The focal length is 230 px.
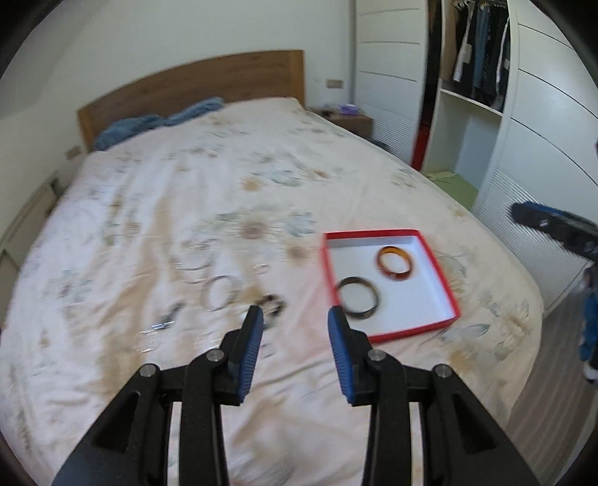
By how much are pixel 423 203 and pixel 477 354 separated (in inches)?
15.59

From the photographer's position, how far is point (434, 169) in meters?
1.48

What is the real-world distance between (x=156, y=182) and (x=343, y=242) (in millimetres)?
672

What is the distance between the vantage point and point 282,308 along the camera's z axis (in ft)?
1.18

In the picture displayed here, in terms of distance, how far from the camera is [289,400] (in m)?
0.26

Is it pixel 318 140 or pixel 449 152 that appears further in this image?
pixel 449 152

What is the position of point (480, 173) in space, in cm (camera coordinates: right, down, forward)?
(148.6, -63.4, 132.5)

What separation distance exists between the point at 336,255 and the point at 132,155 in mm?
1231

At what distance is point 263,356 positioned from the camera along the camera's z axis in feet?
1.00

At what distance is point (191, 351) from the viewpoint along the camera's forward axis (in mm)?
305

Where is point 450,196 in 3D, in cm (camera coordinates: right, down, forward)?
(107.1, -38.7, 129.4)

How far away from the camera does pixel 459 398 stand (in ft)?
0.16

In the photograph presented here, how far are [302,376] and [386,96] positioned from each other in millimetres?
1892

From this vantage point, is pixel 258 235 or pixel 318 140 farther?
pixel 318 140

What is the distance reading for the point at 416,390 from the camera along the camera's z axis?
6.2 centimetres

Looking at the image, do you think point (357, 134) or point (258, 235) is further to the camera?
point (357, 134)

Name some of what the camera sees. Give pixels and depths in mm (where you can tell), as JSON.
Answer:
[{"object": "red box", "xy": [439, 277], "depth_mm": 357}, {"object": "amber bangle", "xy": [395, 263]}, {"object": "floral bedspread", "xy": [224, 194], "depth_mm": 586}, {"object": "nightstand", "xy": [351, 120], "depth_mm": 1579}, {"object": "beaded bracelet", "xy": [271, 303]}, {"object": "dark bangle", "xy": [359, 298]}]

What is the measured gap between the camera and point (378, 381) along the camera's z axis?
2.54 inches
